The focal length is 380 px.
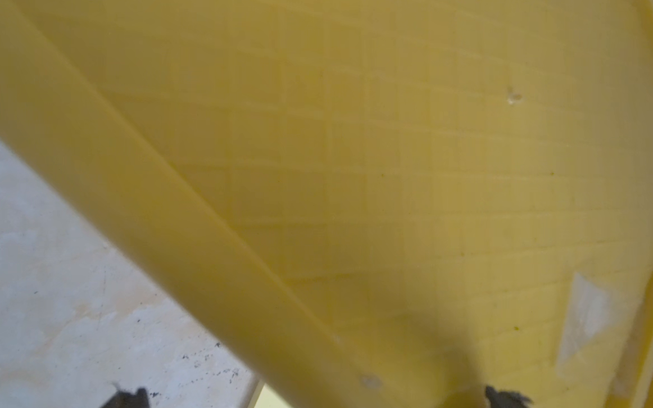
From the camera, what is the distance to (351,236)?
8.0 cm

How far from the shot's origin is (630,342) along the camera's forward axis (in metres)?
0.13

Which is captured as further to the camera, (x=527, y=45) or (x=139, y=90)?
(x=527, y=45)

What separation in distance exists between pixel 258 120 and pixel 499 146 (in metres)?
0.07

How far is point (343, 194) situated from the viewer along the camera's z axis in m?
0.08

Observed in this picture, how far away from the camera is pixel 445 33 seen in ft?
0.32

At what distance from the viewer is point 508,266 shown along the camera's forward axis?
0.10 meters

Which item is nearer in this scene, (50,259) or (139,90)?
(139,90)

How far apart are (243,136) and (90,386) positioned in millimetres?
247

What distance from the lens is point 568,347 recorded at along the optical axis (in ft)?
0.38

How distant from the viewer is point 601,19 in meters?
0.14

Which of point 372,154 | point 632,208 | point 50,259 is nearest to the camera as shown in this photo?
point 372,154

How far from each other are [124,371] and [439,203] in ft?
0.81

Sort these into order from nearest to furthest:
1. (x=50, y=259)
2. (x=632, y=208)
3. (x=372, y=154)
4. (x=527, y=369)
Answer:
1. (x=372, y=154)
2. (x=527, y=369)
3. (x=632, y=208)
4. (x=50, y=259)

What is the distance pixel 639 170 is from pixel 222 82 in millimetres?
147

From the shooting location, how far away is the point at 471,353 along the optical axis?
0.10 metres

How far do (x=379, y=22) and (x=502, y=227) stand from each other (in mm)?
59

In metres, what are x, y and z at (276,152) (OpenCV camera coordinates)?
(-0.010, -0.009, 0.072)

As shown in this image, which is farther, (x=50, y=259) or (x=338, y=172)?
(x=50, y=259)

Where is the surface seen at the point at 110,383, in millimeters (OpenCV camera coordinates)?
(-142, 110, 242)

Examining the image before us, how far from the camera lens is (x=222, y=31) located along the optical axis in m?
0.07

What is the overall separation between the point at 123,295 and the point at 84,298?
0.90 inches

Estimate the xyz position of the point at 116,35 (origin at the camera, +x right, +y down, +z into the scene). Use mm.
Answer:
(-36, -27, 60)
